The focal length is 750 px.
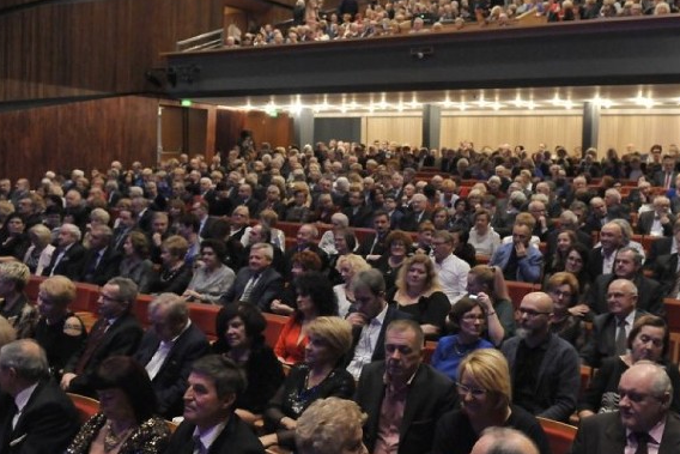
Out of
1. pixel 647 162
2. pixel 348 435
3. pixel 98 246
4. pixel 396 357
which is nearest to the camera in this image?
pixel 348 435

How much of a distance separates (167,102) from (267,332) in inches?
445

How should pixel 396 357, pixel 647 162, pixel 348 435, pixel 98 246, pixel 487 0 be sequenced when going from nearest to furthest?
pixel 348 435
pixel 396 357
pixel 98 246
pixel 647 162
pixel 487 0

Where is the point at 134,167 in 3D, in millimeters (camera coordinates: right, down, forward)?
(-2749, -802, 10468)

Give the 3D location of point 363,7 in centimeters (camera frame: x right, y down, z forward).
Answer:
(57, -519, 1807)

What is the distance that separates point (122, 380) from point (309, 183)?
728 centimetres

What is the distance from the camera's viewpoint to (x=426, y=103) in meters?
14.2

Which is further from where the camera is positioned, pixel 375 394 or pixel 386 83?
pixel 386 83

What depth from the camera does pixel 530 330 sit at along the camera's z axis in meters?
2.90

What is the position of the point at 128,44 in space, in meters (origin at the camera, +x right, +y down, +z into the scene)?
(-3.69, -3.19, 13.74)

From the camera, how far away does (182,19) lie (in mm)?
14376

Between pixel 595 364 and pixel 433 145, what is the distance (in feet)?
37.1

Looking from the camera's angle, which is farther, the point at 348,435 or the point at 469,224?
the point at 469,224

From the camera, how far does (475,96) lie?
479 inches

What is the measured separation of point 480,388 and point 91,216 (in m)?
4.73

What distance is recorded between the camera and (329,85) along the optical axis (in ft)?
37.9

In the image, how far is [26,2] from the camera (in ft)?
40.9

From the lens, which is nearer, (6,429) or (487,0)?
(6,429)

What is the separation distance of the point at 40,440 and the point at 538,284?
3.11m

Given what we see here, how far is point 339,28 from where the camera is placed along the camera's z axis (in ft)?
40.0

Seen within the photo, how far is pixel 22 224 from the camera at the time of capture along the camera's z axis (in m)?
6.53

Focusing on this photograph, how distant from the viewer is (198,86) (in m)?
13.3

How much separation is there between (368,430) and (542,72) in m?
8.04
